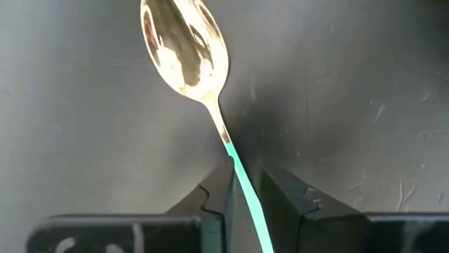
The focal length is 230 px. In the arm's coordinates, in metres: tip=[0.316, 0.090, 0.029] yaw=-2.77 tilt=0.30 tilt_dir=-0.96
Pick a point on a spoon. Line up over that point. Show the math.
Spoon: pixel (184, 46)
Where the gripper would land: (246, 155)
Gap right in the image ≈ -0.039 m
Gap up in the image ≈ 0.069 m
Image right, in the arm's axes = (cos(yaw), sin(yaw)) = (cos(-2.77), sin(-2.77)) = (-0.932, -0.363)
Image up, in the arm's axes = (-sin(yaw), cos(yaw)) = (0.363, -0.932)
Move = gap right × image right + gap up × image up = -0.039 × (-0.932, -0.363) + 0.069 × (0.363, -0.932) = (0.061, -0.050) m
Target = tip + move = (0.316, 0.090) + (0.061, -0.050) = (0.377, 0.040) m
Length of the move = √(0.061² + (-0.050)²) = 0.079 m
Lined up already (within 0.02 m)? 0.079 ≥ 0.02, so no
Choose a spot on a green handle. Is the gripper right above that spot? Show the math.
Green handle: pixel (247, 193)
Where the gripper would land: (246, 155)
Gap right in the image ≈ 0.001 m
Gap up in the image ≈ -0.026 m
Image right, in the arm's axes = (cos(yaw), sin(yaw)) = (cos(-2.77), sin(-2.77)) = (-0.932, -0.363)
Image up, in the arm's axes = (-sin(yaw), cos(yaw)) = (0.363, -0.932)
Move = gap right × image right + gap up × image up = 0.001 × (-0.932, -0.363) + (-0.026) × (0.363, -0.932) = (-0.010, 0.024) m
Target = tip + move = (0.316, 0.090) + (-0.010, 0.024) = (0.306, 0.114) m
Length of the move = √((-0.010)² + 0.024²) = 0.026 m
Lined up (within 0.02 m)? 0.026 ≥ 0.02, so no
